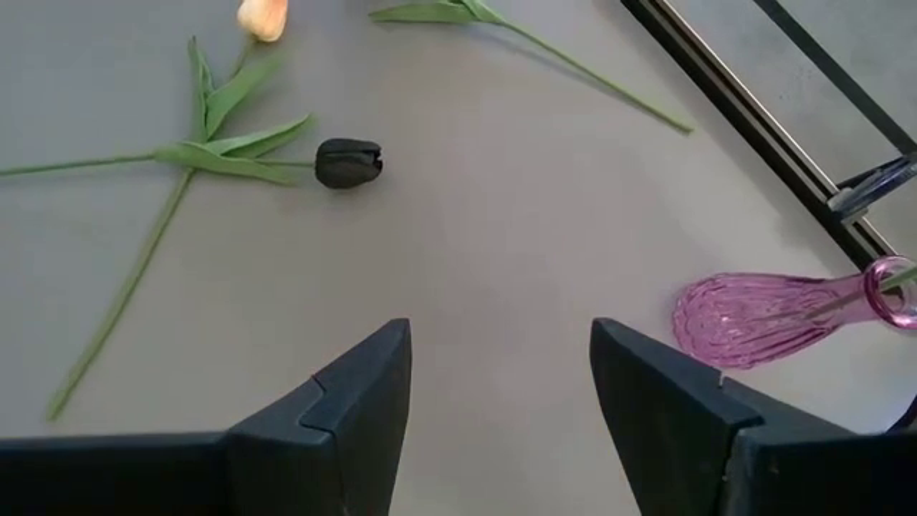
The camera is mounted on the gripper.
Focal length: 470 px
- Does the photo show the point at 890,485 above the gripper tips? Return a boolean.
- False.
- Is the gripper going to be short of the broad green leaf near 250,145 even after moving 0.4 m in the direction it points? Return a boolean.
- False
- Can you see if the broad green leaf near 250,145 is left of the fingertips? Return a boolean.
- True
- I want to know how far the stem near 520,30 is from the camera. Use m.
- 0.392 m.
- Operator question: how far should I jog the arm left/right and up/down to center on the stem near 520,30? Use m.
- Right 0.033 m, up 0.098 m.
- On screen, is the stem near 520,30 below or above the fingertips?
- Above.
